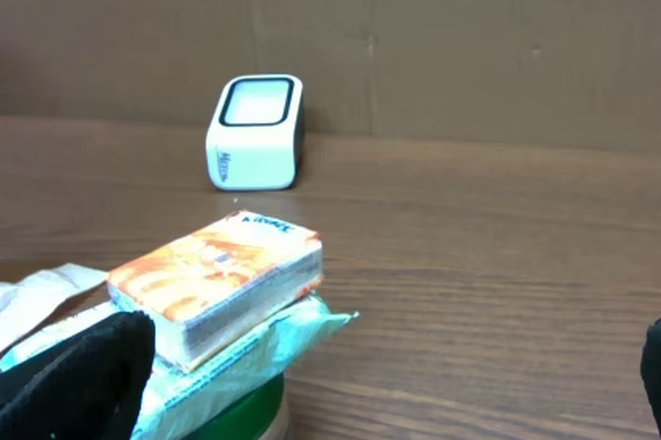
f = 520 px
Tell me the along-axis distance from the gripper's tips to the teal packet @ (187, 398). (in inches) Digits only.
2.3
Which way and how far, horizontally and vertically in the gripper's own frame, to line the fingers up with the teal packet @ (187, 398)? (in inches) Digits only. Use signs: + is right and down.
(-3.0, 3.4)
